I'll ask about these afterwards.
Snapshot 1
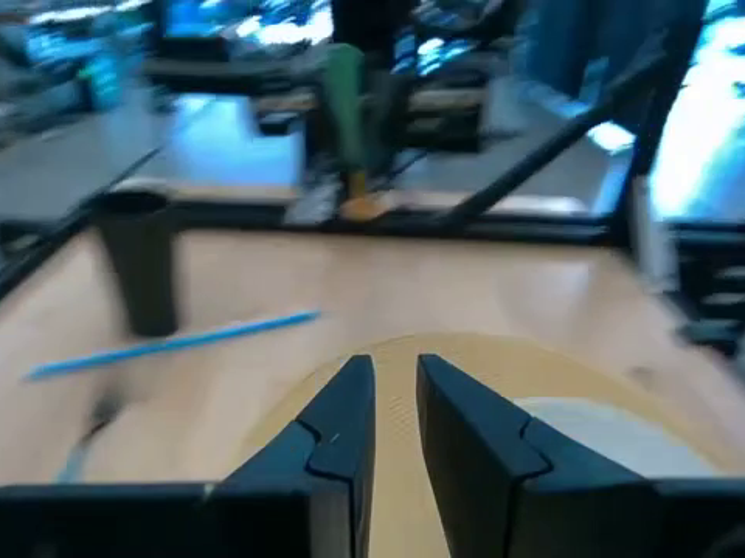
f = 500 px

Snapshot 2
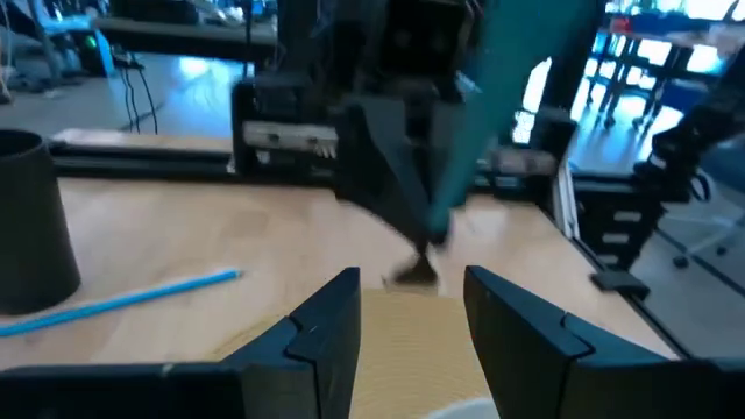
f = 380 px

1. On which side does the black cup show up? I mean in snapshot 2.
Left.
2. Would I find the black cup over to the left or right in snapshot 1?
Left.
